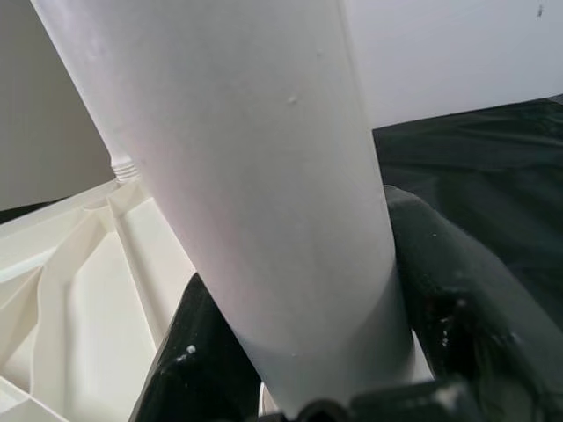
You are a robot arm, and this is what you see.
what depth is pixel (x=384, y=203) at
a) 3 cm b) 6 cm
b
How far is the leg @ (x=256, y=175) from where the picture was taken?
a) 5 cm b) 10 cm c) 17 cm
a
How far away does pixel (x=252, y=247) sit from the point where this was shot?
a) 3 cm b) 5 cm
b
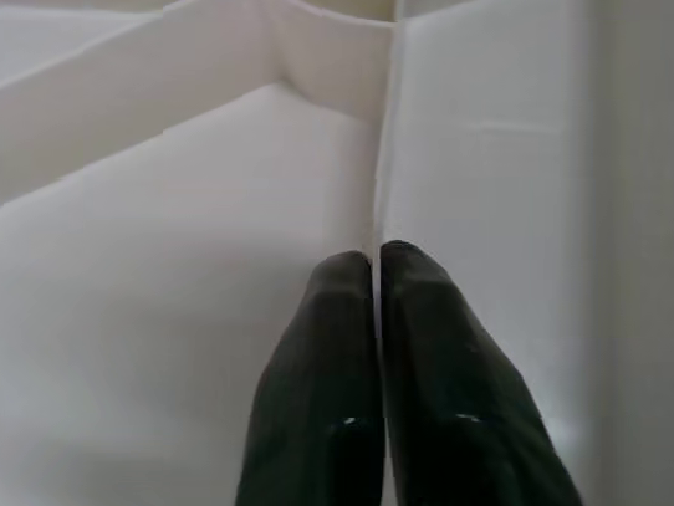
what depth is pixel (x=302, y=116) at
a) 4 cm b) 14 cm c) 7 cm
b
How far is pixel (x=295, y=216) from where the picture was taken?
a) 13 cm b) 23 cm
a
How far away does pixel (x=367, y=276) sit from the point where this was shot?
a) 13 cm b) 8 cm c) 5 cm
b
